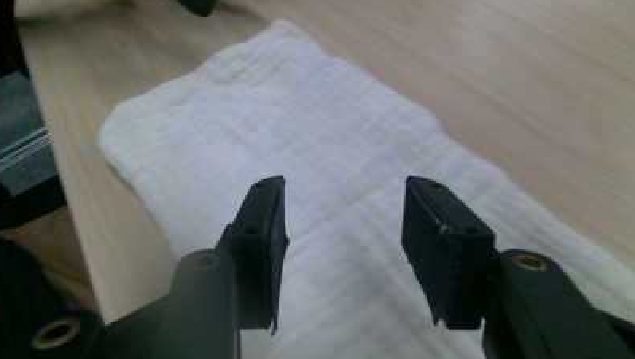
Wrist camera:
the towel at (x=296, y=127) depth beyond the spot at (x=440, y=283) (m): 0.118
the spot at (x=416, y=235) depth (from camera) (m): 0.091
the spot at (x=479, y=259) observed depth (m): 0.071
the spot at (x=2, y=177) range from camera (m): 1.135
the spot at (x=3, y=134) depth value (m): 1.238
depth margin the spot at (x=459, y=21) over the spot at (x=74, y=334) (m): 0.175
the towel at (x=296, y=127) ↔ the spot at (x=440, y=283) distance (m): 0.135
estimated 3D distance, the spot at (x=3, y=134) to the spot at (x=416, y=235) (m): 1.648
